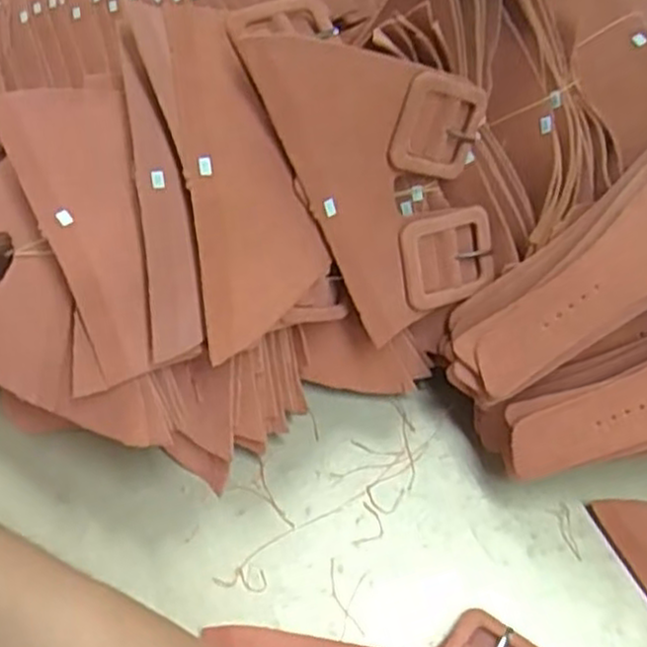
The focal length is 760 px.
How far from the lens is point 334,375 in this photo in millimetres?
428

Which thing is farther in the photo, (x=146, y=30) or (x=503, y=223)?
(x=503, y=223)

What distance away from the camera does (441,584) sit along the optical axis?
389 mm

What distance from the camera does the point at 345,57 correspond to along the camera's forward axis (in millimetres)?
347

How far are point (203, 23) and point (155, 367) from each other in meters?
0.16

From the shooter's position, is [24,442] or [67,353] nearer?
[67,353]

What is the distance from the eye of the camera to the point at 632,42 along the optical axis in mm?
459

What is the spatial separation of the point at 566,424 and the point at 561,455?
1.6 cm

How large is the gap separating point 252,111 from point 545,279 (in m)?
0.16

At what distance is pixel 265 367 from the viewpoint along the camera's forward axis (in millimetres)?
392

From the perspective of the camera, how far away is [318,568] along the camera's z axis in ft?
1.29

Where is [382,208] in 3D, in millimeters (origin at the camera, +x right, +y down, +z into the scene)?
(29, -57, 379)

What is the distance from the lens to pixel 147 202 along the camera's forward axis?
343mm

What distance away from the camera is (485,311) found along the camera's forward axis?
38.3 cm

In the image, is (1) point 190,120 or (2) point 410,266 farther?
(2) point 410,266

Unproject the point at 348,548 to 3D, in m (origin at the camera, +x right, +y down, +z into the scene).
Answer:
(0.013, 0.119, 0.398)

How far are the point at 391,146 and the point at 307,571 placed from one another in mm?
219

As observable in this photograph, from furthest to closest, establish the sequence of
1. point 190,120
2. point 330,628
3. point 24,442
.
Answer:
1. point 24,442
2. point 330,628
3. point 190,120

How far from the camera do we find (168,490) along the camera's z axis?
407 millimetres

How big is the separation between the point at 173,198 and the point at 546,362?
191mm

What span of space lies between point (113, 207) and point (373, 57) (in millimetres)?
138

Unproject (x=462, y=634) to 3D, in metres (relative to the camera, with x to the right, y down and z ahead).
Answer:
(0.067, 0.150, 0.364)

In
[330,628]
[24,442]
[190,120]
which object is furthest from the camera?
[24,442]
